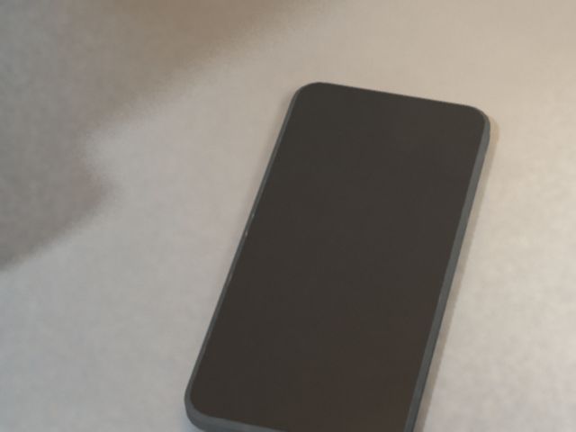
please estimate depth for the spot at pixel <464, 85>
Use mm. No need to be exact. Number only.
619
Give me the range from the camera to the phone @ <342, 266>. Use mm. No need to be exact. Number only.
559
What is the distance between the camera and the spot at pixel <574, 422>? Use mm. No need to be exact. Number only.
527
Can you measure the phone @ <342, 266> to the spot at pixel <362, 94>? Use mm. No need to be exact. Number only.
77
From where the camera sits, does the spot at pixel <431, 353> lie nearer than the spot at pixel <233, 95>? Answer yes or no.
yes
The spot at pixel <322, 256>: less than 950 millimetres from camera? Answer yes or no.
yes
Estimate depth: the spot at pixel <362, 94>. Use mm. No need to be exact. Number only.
607
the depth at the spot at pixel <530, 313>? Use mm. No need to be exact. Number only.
554
